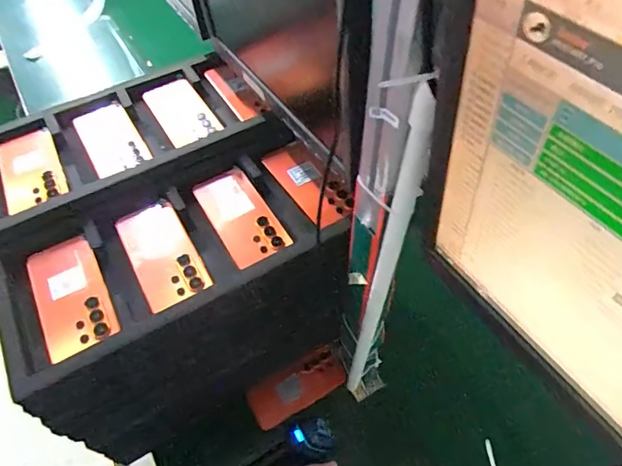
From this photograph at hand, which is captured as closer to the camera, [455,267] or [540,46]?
[540,46]

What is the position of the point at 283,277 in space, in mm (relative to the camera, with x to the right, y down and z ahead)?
(-36, 57, 575)

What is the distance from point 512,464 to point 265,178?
0.53 m

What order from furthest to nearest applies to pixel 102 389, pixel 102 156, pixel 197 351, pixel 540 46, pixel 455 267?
pixel 102 156, pixel 197 351, pixel 102 389, pixel 455 267, pixel 540 46

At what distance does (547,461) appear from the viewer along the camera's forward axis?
588mm

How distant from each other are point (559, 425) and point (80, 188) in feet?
2.37

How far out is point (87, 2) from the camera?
203.8 centimetres

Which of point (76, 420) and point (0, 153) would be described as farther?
point (0, 153)

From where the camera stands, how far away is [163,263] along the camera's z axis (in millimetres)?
588

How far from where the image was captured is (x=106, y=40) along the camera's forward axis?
182.1 cm

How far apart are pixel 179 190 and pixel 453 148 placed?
0.46m

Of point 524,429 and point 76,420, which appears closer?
point 76,420

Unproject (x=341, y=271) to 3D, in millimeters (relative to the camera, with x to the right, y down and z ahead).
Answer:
(41, 53, 612)

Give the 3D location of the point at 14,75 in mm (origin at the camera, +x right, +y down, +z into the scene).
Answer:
(-1076, -573, 1634)

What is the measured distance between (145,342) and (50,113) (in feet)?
1.43

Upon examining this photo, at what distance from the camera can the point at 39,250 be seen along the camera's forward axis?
57.6 centimetres

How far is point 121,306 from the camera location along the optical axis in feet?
1.77

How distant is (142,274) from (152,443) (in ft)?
0.95

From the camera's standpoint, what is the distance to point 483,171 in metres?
0.30

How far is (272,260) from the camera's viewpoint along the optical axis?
0.57 m

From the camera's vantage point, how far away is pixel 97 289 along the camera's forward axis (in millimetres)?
554

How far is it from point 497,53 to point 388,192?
0.21 metres

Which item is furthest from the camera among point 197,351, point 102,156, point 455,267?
point 102,156
